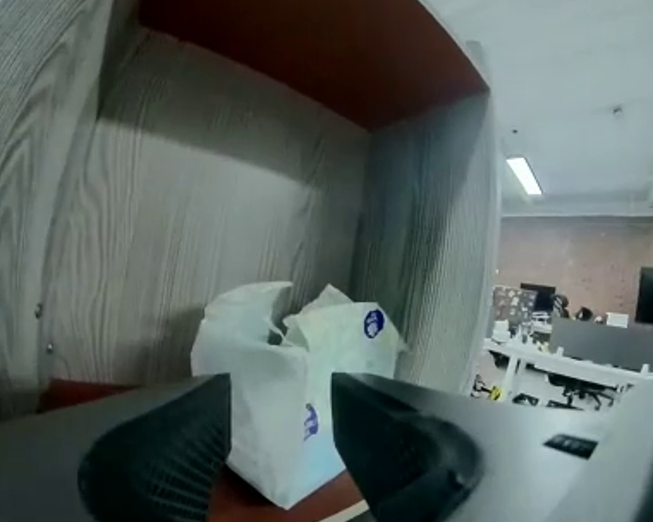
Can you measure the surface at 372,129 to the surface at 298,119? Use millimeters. approx. 88 millimeters
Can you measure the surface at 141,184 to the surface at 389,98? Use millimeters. approx. 214 millimeters
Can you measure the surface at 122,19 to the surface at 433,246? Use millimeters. approx. 268 millimeters
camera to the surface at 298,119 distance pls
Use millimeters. approx. 214 millimeters
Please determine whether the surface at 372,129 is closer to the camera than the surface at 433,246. no
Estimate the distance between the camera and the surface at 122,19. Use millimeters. approx. 88 millimeters
